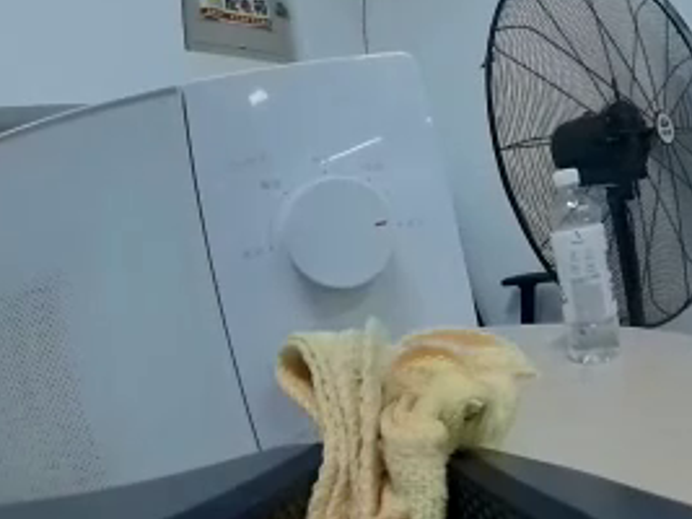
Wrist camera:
To grasp the dial, the gripper must open about 0.04 m.
Measured in 3D, the distance from the dial at (335, 234) to the cloth at (387, 489) is 0.08 m.
Between the cloth and the dial, the one lying at greater depth is the dial.
